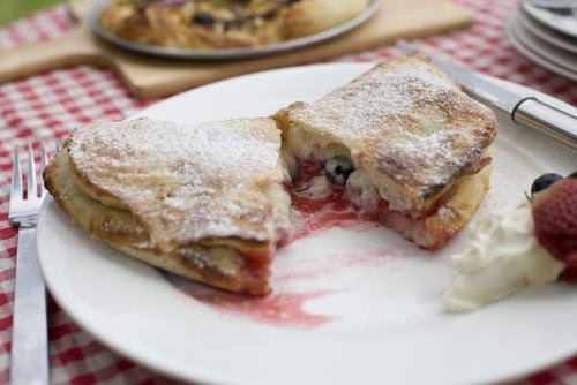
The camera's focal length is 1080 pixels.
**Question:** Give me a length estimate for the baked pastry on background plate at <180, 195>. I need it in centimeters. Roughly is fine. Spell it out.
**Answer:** eleven centimetres

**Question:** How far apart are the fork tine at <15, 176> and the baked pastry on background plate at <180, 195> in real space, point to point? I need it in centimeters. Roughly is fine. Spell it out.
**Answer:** twelve centimetres

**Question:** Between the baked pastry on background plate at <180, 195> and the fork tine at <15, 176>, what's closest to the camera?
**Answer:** the baked pastry on background plate

